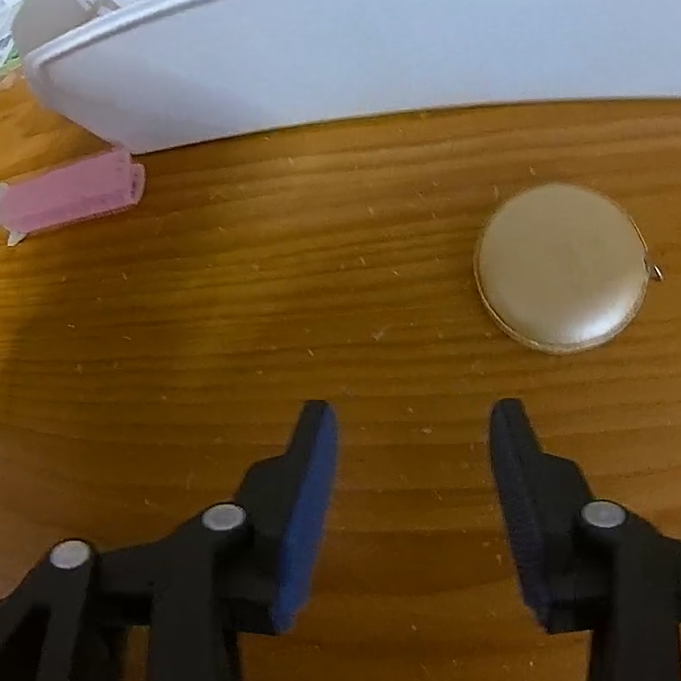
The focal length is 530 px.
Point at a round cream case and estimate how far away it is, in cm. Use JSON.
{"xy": [562, 269], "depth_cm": 15.3}
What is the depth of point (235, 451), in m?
0.169
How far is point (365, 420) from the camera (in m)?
0.165
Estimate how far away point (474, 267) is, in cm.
16.5
